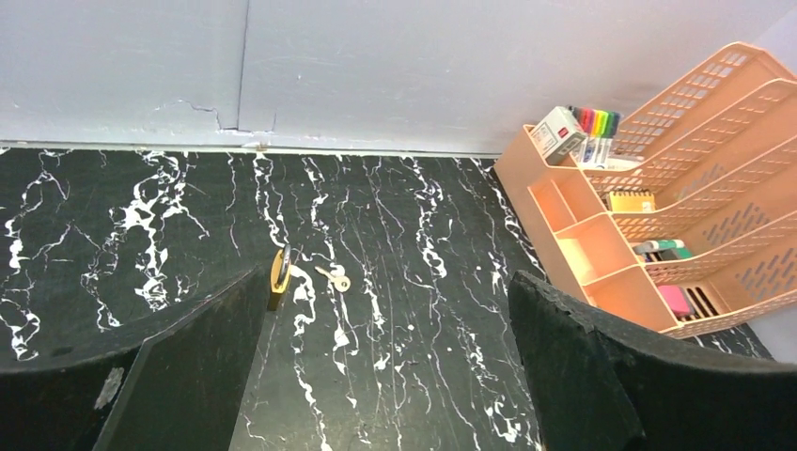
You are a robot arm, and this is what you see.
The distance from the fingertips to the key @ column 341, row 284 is 30.4 cm.
